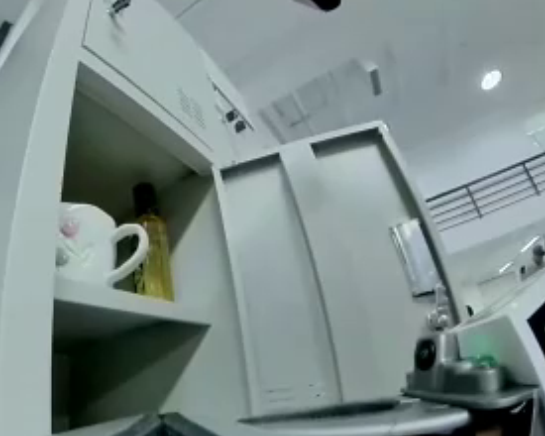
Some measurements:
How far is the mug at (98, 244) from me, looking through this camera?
About 25 centimetres

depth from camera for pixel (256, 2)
About 172 centimetres

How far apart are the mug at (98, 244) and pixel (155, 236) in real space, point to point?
About 14 centimetres

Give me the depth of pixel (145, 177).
About 43 centimetres

